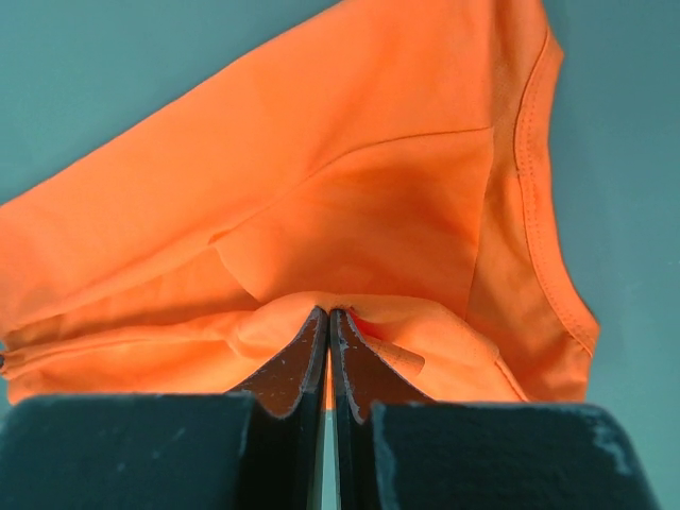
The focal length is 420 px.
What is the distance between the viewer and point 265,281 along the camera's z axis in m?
0.264

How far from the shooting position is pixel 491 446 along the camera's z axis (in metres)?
0.032

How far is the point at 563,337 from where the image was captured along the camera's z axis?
22.2 cm

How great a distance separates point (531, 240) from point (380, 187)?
0.081 m

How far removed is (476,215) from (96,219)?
0.291 meters

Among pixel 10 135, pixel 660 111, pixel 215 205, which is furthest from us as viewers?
pixel 10 135

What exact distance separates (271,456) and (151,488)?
1.3 cm

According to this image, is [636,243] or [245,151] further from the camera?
[245,151]

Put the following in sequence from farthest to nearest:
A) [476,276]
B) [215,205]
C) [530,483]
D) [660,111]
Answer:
1. [215,205]
2. [476,276]
3. [660,111]
4. [530,483]

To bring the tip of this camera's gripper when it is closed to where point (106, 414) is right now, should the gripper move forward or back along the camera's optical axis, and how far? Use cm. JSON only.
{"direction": "back", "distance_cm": 11.6}

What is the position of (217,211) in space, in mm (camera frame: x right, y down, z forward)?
(-82, -31, 277)

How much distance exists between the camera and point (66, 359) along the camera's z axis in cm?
38.8

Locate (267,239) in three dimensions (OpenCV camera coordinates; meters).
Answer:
(-0.046, -0.012, 0.263)

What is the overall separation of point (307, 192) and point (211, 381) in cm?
17.0

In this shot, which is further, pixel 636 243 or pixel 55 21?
pixel 55 21

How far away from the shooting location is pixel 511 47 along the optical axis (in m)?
0.180

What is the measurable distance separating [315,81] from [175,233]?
0.503 feet

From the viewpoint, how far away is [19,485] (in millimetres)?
29

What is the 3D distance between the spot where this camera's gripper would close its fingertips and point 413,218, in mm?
99

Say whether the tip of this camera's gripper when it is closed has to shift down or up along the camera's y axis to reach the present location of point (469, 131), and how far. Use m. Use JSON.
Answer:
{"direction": "up", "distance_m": 0.079}

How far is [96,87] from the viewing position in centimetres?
28.9

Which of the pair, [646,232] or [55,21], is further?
[55,21]

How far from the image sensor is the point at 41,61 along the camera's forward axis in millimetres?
299

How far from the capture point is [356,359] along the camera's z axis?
9.5 cm

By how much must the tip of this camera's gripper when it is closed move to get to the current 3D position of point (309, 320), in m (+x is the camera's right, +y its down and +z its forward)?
(-0.005, -0.002, -0.023)

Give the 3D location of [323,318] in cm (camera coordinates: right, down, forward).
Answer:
(-0.5, 1.8, 12.9)

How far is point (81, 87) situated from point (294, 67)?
17.7 cm
